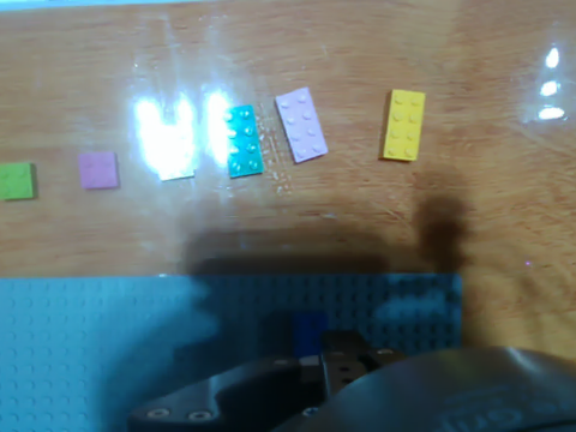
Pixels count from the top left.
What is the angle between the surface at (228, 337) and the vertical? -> Around 89 degrees
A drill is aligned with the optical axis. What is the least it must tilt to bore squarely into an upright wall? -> Around 81 degrees
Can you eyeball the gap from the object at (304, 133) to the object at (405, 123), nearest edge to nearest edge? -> Around 27 millimetres
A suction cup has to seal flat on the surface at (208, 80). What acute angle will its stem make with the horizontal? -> Around 90 degrees
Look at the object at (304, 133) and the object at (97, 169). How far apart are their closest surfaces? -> Around 78 millimetres
